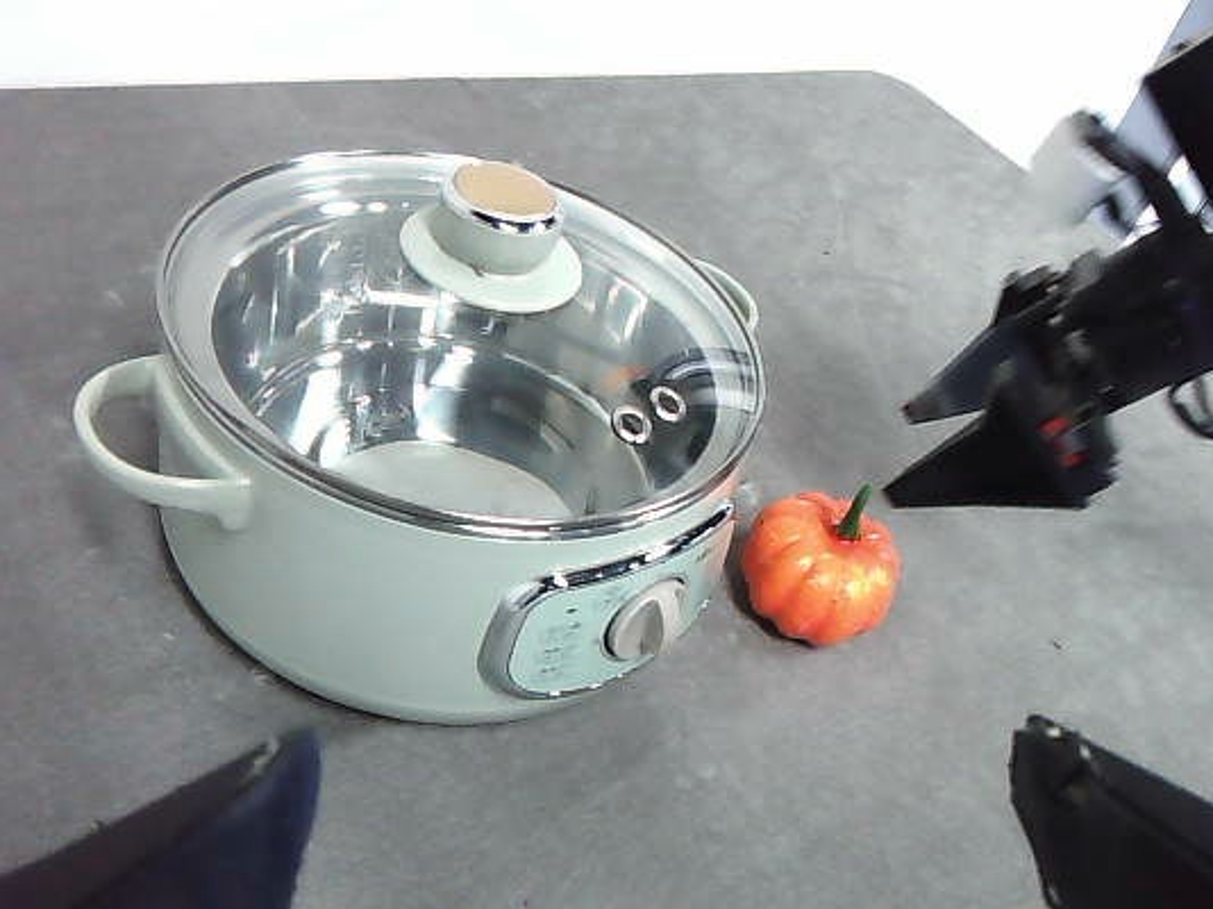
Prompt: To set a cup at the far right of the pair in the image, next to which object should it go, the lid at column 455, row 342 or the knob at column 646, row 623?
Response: the knob

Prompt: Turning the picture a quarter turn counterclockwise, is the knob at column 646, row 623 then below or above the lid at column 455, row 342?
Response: above

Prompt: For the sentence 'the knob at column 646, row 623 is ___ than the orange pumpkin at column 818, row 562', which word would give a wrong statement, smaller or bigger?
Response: bigger

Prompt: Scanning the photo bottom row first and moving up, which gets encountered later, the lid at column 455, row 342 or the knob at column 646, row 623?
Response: the lid

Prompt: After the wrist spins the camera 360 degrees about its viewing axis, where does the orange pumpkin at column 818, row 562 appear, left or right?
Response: right

